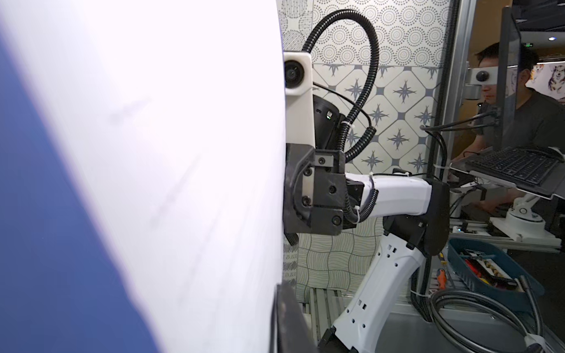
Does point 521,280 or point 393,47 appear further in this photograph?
point 521,280

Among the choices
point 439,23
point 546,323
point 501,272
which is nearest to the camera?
point 439,23

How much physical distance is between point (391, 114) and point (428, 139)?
0.367 ft

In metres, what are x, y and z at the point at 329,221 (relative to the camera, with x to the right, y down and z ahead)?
(0.036, 0.032, 0.228)

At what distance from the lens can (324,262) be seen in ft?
2.736

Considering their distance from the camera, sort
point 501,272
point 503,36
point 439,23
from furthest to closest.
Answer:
point 501,272 > point 439,23 > point 503,36

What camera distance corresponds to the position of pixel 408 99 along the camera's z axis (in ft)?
2.267

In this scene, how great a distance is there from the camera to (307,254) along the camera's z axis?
829 mm

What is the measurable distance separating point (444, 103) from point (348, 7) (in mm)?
308

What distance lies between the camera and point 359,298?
1.685 feet

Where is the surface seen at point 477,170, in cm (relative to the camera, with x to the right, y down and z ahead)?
(42.7, -1.7, 64.9)

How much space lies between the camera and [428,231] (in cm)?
48.7

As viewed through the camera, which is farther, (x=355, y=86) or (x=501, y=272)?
(x=501, y=272)

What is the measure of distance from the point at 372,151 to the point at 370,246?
25.0 cm

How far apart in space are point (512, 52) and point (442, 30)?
0.173 meters

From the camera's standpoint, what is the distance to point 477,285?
33.76 inches

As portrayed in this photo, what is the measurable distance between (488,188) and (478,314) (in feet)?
1.017

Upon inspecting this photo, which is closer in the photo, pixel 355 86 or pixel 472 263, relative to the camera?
pixel 355 86

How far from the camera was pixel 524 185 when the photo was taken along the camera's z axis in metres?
0.597

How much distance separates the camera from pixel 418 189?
0.465 metres

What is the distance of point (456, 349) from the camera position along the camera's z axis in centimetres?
70.9

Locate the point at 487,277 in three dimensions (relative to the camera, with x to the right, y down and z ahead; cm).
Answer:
(58.7, 26.7, 88.5)

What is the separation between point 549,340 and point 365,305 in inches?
21.83
